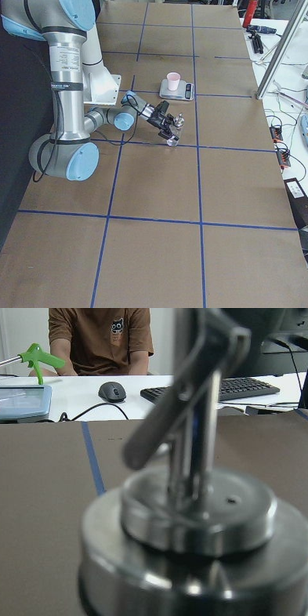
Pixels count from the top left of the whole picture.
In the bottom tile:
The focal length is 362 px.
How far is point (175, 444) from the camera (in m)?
0.17
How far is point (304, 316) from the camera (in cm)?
76.0
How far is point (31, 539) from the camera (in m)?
0.34
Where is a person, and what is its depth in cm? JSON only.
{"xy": [98, 338], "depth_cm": 161.8}
